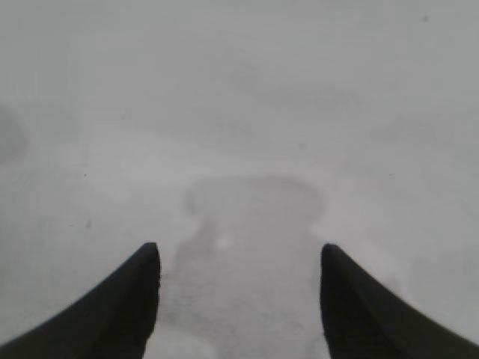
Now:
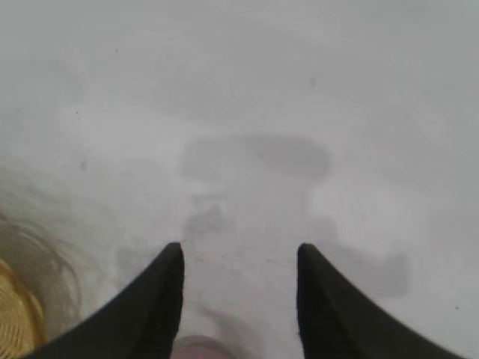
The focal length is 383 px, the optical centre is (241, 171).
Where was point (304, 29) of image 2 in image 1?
[292, 96]
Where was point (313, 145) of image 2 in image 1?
[303, 201]
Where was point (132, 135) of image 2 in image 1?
[135, 194]
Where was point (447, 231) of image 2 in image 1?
[432, 282]
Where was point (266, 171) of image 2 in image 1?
[261, 226]
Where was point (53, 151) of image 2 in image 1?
[61, 210]
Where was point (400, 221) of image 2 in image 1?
[388, 272]
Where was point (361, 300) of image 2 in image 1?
on the gripper
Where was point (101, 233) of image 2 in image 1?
hidden
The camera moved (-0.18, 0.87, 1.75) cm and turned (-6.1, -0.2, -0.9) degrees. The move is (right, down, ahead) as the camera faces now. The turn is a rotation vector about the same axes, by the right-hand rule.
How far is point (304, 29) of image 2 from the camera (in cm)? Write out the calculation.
Same point in image 1: (292, 96)
Lens distortion: small
Corrected for the turn = (292, 96) rotated by (6.1, 0.2, 0.9) degrees = (296, 53)
Shift in y = 53 - 29 = 24 px
Pixels from centre = 53 - 171 = -118 px
Depth = (focal length * move down - pixels from centre * move ahead) / shift = (383 * 0.87 - (-118) * 1.75) / 24 = (333.21 - (-206.5)) / 24 = 539.71 / 24 = 22.5 cm
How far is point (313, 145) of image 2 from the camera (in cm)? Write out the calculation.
Same point in image 1: (303, 201)
Lens distortion: small
Corrected for the turn = (303, 201) rotated by (6.1, 0.2, 0.9) degrees = (304, 161)
Shift in y = 161 - 145 = 16 px
Pixels from centre = 161 - 171 = -10 px
Depth = (focal length * move down - pixels from centre * move ahead) / shift = (383 * 0.87 - (-10) * 1.75) / 16 = (333.21 - (-17.5)) / 16 = 350.71 / 16 = 21.9 cm
